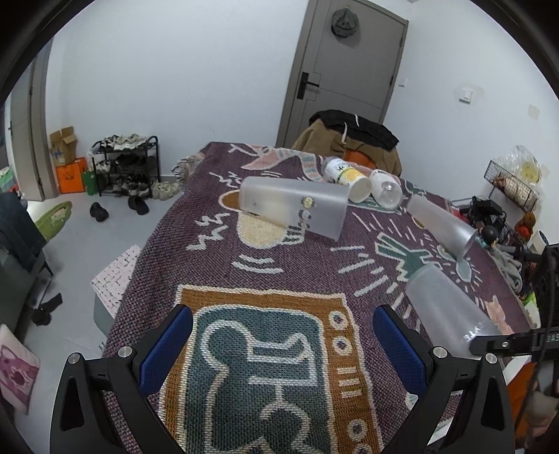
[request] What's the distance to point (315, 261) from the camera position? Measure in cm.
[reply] 27.6 cm
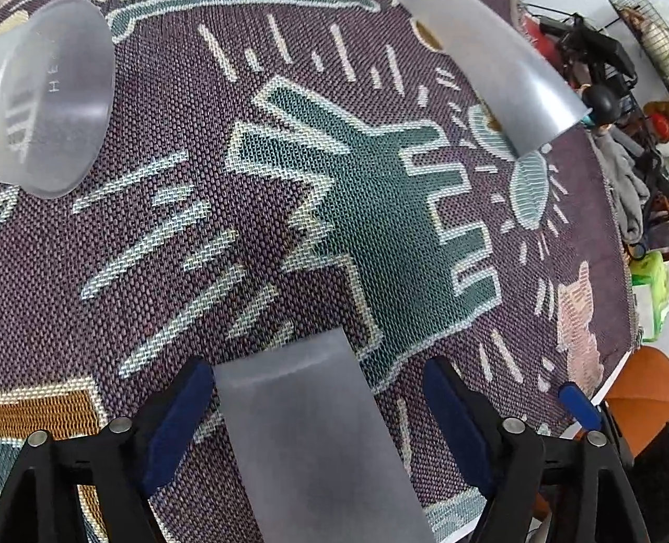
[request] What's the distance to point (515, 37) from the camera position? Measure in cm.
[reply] 17.2 cm
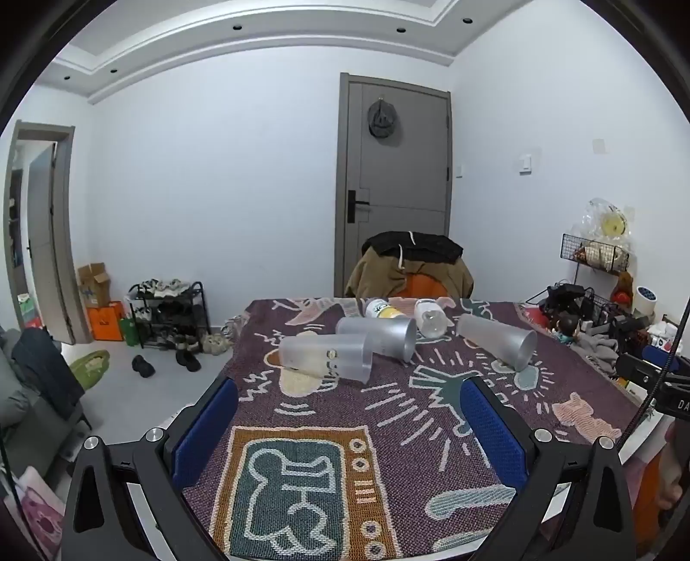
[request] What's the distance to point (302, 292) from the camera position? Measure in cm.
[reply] 194.5 cm
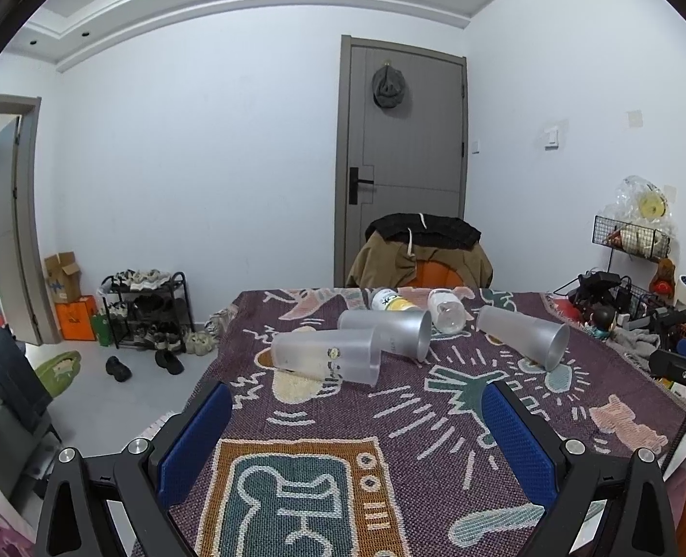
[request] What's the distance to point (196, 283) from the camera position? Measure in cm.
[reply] 183.9 cm
